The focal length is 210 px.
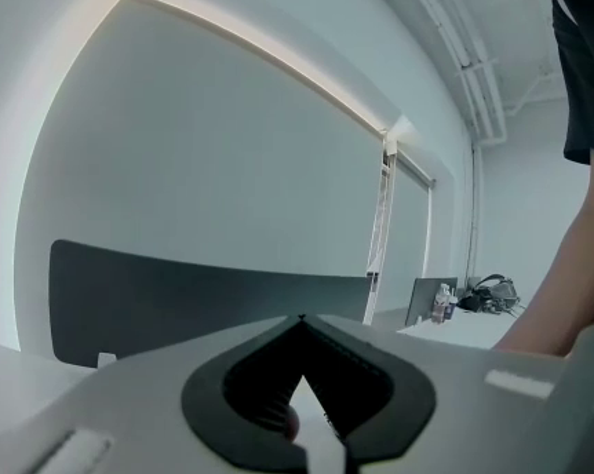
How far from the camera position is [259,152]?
2.046 ft

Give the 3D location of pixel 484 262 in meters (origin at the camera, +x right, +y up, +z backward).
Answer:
(2.321, -0.366, -2.057)

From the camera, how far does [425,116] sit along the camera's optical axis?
1068 mm

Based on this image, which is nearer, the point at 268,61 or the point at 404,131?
the point at 268,61

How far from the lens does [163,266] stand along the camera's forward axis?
342 mm

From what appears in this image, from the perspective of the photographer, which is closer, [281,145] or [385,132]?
[281,145]

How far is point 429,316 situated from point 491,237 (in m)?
2.009

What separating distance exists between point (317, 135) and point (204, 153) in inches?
17.32

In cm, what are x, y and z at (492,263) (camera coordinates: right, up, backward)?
(239.0, -38.2, -197.9)

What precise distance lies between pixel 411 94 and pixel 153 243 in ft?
4.671

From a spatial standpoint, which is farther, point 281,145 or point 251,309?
point 281,145

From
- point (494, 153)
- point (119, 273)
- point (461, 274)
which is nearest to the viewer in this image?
point (119, 273)

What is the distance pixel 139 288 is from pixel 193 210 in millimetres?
266

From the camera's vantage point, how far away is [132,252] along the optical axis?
44.9cm

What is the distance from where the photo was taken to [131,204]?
1.436 feet

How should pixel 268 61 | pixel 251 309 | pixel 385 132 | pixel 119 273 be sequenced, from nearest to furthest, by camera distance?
pixel 119 273 → pixel 251 309 → pixel 268 61 → pixel 385 132

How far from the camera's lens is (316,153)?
29.70 inches

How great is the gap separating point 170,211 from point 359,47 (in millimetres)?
976

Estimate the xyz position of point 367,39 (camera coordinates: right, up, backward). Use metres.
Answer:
(0.330, 0.936, -0.708)

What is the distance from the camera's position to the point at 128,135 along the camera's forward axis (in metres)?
0.410

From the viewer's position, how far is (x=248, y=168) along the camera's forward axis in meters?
0.608

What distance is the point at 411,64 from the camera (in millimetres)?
1005

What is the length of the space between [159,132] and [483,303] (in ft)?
7.567
